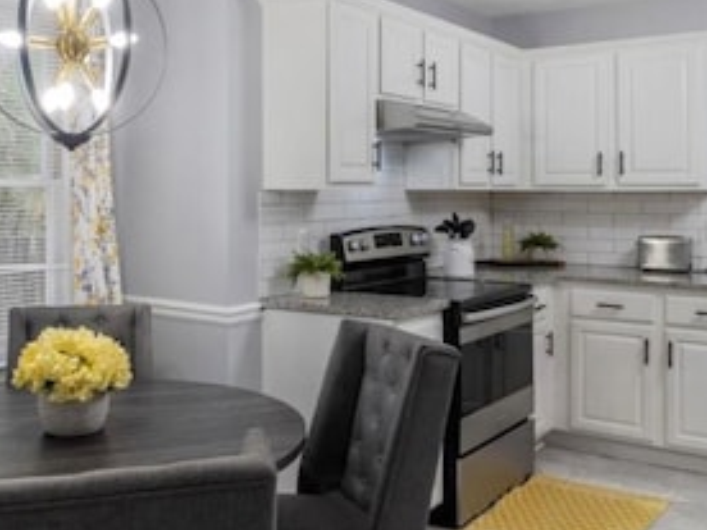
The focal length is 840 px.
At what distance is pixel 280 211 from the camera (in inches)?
144

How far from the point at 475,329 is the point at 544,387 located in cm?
97

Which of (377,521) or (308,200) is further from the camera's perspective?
(308,200)

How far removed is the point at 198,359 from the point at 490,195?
8.69 ft

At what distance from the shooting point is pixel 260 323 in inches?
140

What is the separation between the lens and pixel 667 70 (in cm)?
458

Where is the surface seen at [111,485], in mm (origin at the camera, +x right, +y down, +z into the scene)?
(-358, 322, 1243)

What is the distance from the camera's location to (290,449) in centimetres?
203

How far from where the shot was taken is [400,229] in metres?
4.35

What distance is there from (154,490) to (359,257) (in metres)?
2.78

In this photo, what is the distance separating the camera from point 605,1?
489 centimetres

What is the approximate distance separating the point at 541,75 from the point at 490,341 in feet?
6.57

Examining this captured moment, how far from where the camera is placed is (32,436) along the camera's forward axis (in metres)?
2.11

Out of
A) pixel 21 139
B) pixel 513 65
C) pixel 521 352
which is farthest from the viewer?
pixel 513 65

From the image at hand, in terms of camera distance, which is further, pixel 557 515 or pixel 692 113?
pixel 692 113

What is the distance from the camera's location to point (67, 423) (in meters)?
2.08

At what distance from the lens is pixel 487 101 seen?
181 inches

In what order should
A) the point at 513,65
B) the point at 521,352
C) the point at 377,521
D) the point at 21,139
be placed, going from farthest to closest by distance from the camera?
the point at 513,65 > the point at 521,352 > the point at 21,139 > the point at 377,521

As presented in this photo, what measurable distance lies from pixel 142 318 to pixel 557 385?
2438mm

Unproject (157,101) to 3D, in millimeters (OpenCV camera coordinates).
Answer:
(-854, -715, 3557)

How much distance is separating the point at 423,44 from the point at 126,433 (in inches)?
99.7

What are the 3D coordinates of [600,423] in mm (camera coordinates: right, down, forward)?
(1282, 817, 4486)

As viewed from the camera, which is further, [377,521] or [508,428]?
[508,428]
